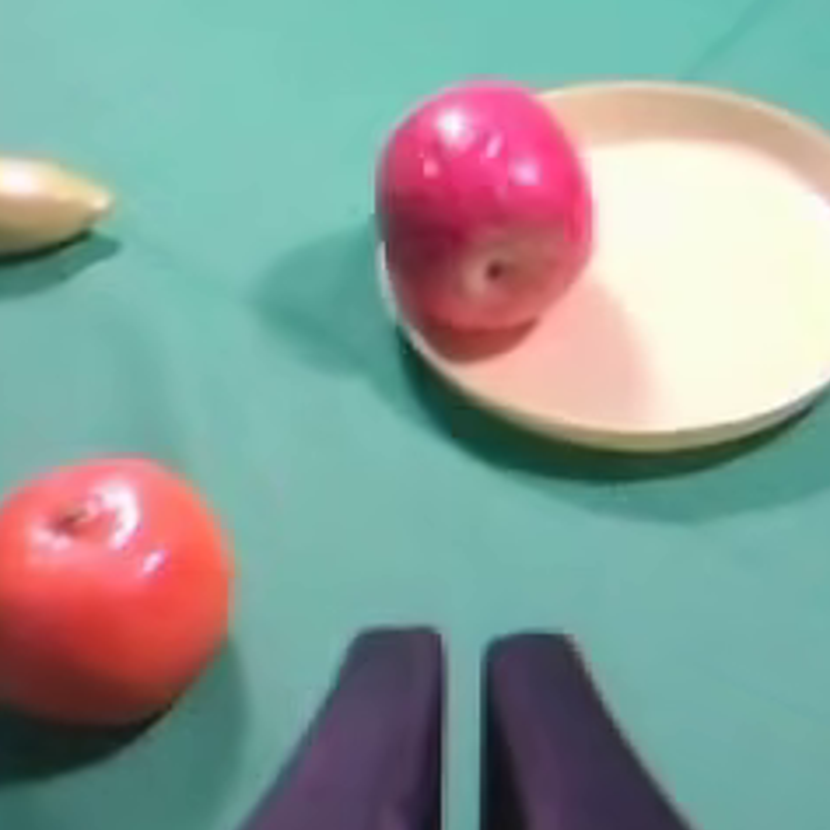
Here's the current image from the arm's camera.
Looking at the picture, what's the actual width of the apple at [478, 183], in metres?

0.071

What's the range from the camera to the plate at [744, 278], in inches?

25.0

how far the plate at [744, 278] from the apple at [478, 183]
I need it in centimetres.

12.1

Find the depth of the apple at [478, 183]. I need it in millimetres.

568

